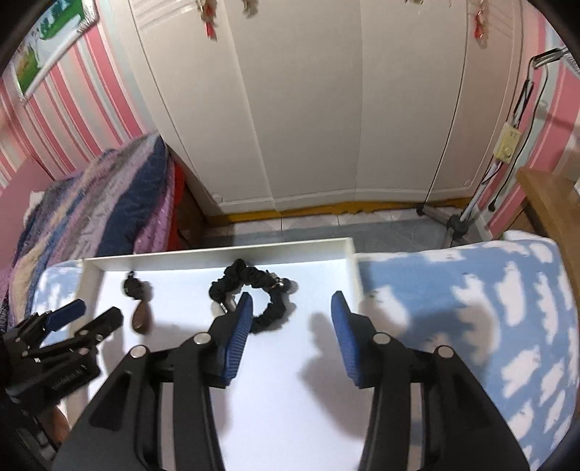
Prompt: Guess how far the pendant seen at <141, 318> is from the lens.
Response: Approximately 18.1cm.

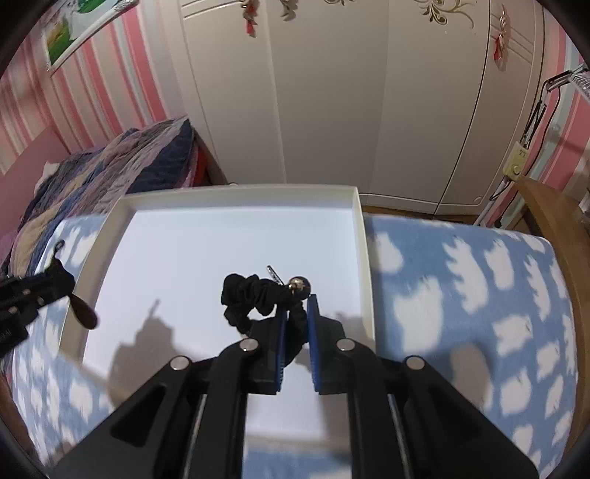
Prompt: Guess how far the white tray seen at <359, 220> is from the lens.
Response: Approximately 21.2cm.

